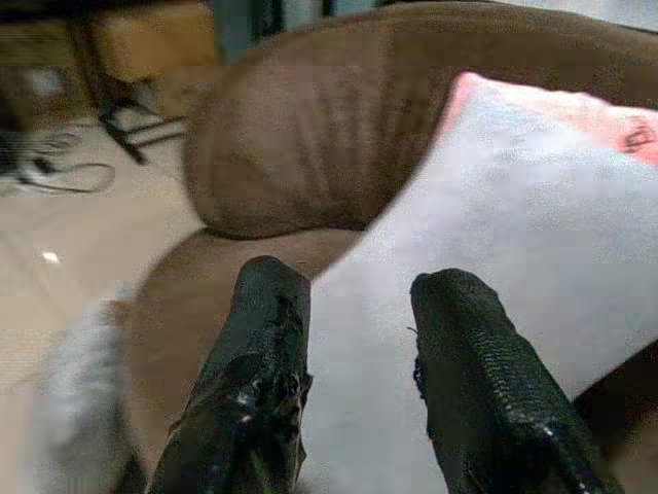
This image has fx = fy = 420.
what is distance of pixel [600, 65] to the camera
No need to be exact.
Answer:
About 54 cm.
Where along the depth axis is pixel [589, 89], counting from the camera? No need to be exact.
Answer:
About 54 cm.
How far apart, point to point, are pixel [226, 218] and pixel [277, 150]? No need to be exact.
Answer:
About 14 cm.
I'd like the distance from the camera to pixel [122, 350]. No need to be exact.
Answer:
About 56 cm.
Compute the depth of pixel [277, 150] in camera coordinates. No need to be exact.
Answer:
About 64 cm.
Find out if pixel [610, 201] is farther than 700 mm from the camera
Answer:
Nope.
